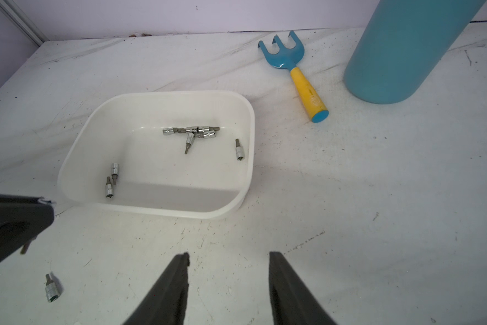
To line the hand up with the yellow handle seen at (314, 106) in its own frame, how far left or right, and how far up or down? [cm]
Right by 12.9 centimeters; up by 2.8 centimeters.

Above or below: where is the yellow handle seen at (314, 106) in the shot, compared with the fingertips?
Above.

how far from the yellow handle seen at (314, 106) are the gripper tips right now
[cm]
25.2 centimeters.

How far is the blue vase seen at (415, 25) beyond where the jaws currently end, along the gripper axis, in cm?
17.6 centimeters.

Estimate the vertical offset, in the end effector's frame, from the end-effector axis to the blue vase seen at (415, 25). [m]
Up by 0.117 meters.

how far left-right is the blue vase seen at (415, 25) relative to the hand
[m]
Right by 0.202 meters.

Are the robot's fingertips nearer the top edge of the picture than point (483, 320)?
Yes.

